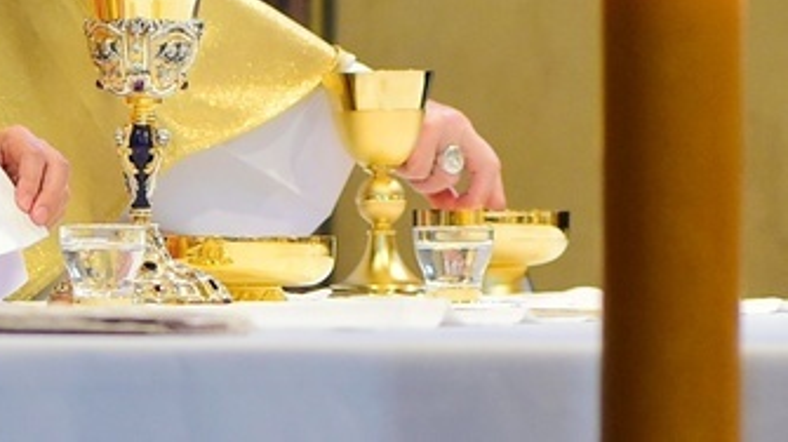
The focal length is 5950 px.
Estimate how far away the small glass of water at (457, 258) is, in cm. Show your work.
Edge pixels: (413, 246), (493, 246)
Actual span ≈ 7.2 cm
Span in pixels = 493 − 413 = 80 px
Depth = focal length × actual span / span in pixels = 5950 × 7.2 / 80 = 535.5 cm
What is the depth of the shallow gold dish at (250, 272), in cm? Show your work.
Edge pixels: (170, 254), (334, 254)
Actual span ≈ 15.1 cm
Span in pixels = 334 − 170 = 164 px
Depth = focal length × actual span / span in pixels = 5950 × 15.1 / 164 = 547.8 cm
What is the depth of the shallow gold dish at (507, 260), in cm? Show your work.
Edge pixels: (412, 227), (570, 227)
Actual span ≈ 15.3 cm
Span in pixels = 570 − 412 = 158 px
Depth = focal length × actual span / span in pixels = 5950 × 15.3 / 158 = 576.2 cm
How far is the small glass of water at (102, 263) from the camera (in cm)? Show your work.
Edge pixels: (59, 247), (145, 247)
Actual span ≈ 7.1 cm
Span in pixels = 145 − 59 = 86 px
Depth = focal length × actual span / span in pixels = 5950 × 7.1 / 86 = 491.2 cm
